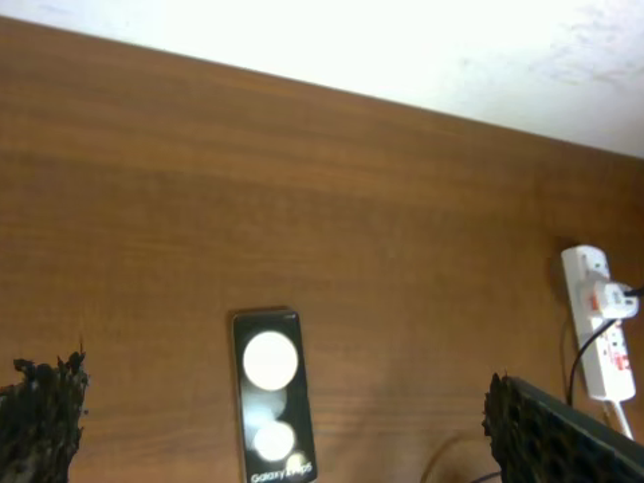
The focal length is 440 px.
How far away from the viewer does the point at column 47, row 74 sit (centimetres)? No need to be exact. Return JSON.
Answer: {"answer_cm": 43}
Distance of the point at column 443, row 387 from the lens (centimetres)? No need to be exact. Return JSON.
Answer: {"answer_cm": 51}
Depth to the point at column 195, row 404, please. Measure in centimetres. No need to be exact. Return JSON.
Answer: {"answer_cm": 40}
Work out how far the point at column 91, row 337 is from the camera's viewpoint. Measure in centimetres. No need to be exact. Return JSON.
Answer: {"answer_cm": 38}
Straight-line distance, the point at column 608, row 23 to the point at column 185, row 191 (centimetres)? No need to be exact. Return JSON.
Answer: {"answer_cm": 50}
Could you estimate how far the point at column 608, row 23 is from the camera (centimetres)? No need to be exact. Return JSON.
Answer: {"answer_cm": 50}
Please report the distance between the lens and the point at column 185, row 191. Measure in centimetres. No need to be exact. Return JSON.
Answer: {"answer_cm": 45}
